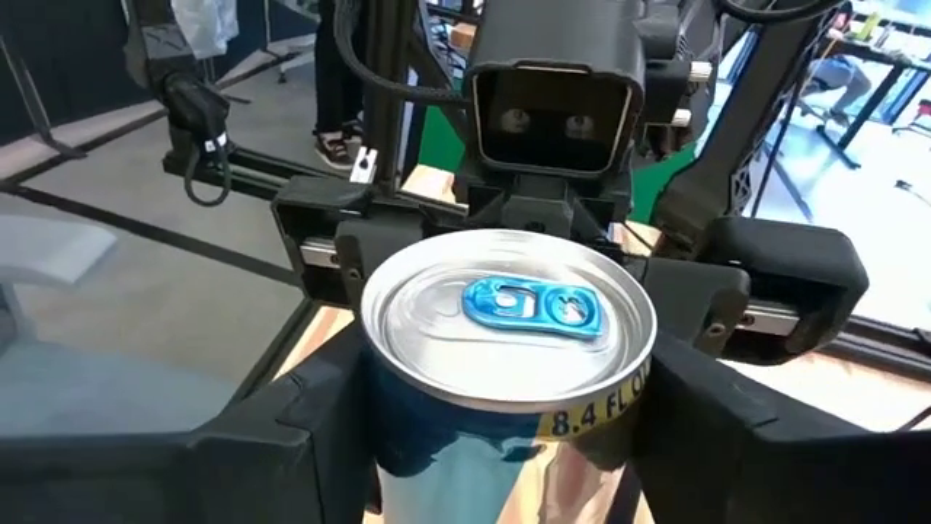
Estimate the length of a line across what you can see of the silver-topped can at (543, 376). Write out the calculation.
Physical span ≈ 4.6 cm
Edge pixels: (373, 376), (646, 376)
Apparent span = 646 − 373 = 273 px
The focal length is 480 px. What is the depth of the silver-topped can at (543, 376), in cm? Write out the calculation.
Depth = focal length × physical span / apparent span = 480 × 4.6 / 273 = 8.1 cm
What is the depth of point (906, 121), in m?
3.716
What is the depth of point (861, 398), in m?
0.502
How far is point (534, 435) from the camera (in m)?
0.072
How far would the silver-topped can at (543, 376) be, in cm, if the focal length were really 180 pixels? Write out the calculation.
Depth = focal length × physical span / apparent span = 180 × 4.6 / 273 = 3.0 cm
